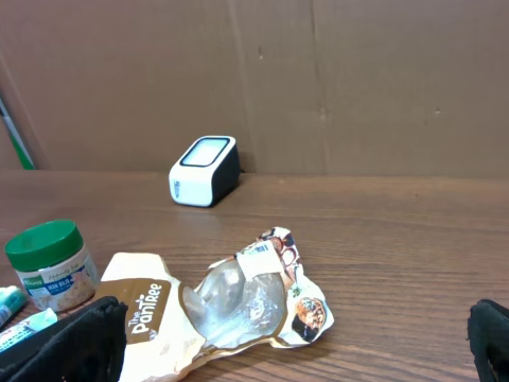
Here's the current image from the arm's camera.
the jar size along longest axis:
9.8 cm
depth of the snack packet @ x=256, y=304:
30.7 cm
